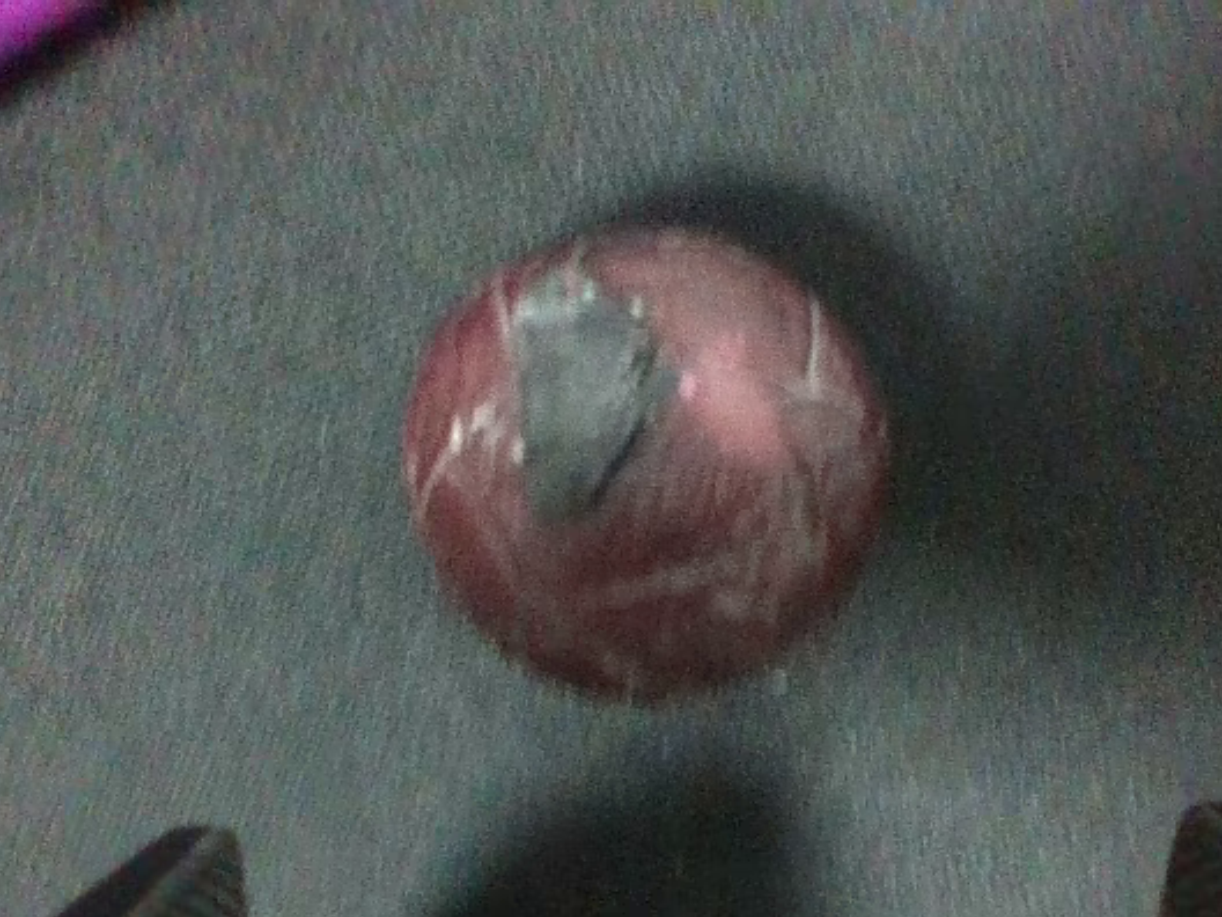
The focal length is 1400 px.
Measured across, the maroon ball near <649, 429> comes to 0.052 meters.
